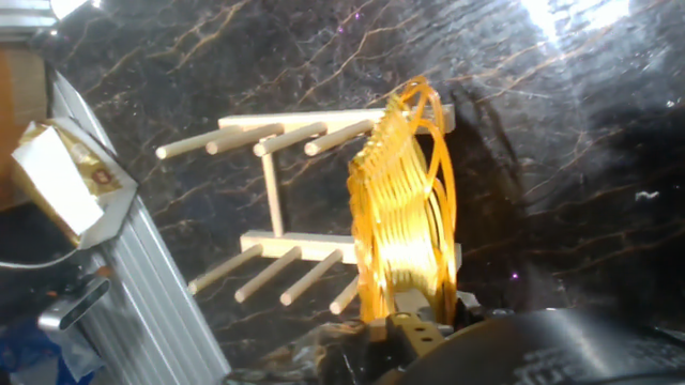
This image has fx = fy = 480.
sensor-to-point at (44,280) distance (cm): 53.8
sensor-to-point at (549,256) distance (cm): 37.6
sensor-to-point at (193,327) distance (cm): 57.0
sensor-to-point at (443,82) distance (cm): 36.9
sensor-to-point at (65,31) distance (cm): 51.0
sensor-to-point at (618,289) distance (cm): 36.3
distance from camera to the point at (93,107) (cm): 52.8
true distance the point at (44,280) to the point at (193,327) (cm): 16.9
